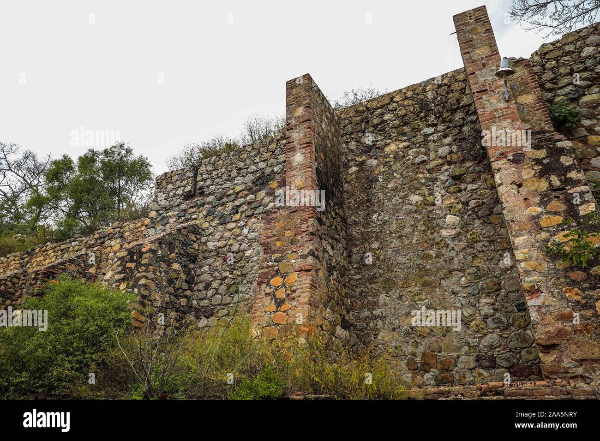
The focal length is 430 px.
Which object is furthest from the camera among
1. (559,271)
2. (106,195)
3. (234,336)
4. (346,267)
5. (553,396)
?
(106,195)

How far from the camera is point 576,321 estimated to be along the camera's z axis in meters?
4.55

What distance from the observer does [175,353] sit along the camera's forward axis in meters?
5.53

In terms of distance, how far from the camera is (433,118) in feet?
26.3

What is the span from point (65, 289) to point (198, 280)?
2.65 metres

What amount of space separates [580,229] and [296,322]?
361 centimetres

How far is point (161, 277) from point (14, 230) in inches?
473

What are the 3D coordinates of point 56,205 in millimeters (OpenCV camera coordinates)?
(-9516, -567, 16844)

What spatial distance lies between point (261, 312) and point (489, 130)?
4204 mm

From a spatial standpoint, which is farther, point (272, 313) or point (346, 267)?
point (346, 267)

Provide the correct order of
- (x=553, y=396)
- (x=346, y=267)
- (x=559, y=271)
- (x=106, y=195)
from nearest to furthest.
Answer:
(x=553, y=396), (x=559, y=271), (x=346, y=267), (x=106, y=195)

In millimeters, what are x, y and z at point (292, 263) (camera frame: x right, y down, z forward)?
(-107, 643, 6434)

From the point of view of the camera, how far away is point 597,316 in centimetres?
448

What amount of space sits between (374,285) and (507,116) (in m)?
3.28

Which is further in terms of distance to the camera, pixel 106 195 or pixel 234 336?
pixel 106 195

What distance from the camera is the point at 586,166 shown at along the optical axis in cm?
639

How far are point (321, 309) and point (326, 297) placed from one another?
301 millimetres

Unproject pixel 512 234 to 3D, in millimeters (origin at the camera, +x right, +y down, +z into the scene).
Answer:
(2604, 167, 5289)

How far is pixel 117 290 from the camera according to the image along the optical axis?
297 inches

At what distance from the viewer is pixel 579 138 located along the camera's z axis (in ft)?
21.6

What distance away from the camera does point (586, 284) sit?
15.3 feet

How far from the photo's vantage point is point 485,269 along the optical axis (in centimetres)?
649

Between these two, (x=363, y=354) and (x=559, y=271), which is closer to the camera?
(x=559, y=271)
